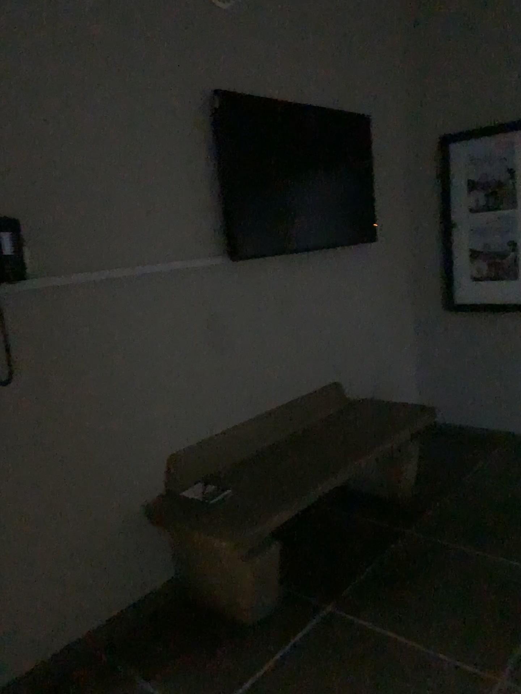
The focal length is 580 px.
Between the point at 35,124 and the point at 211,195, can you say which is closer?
the point at 35,124

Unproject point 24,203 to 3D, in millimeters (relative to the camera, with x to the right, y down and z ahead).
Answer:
(-790, -458, 1937)

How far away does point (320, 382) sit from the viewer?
3303 mm

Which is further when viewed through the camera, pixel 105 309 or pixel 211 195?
pixel 211 195

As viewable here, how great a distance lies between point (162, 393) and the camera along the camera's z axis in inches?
96.5

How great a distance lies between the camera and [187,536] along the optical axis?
241 centimetres

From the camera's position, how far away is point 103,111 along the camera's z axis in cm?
216

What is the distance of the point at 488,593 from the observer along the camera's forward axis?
2285 millimetres

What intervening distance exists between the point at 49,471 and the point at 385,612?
1.38 m

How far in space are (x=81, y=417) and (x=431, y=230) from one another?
273cm

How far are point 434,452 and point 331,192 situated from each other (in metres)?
1.77

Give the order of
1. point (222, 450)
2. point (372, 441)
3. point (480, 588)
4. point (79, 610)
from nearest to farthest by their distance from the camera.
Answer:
point (79, 610)
point (480, 588)
point (222, 450)
point (372, 441)

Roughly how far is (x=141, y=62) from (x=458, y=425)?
305 centimetres

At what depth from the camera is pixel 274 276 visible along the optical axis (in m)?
2.96

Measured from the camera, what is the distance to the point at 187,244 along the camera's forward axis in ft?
8.23

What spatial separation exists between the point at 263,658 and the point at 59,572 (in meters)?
0.80

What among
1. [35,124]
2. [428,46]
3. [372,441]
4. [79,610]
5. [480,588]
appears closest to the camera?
[35,124]

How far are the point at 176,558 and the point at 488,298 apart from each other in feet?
8.39

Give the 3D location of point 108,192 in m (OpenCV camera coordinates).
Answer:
(-0.58, -0.56, 2.20)

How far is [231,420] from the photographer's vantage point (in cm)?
277

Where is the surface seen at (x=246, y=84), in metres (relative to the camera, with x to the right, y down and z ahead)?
(-0.06, -1.21, 2.74)

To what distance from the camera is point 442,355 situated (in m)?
4.00

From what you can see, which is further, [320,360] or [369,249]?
[369,249]
